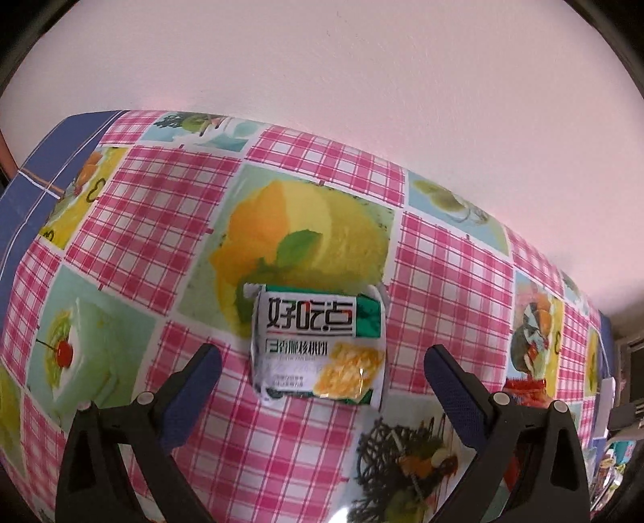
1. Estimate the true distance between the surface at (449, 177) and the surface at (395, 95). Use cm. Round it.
About 9 cm, straight-line.
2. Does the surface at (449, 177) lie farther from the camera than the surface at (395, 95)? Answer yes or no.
yes
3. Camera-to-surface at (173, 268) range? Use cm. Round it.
13 cm.
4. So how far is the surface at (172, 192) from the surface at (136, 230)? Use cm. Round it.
I get 4 cm.
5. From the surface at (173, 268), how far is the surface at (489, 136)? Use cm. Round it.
Around 24 cm, point to point.
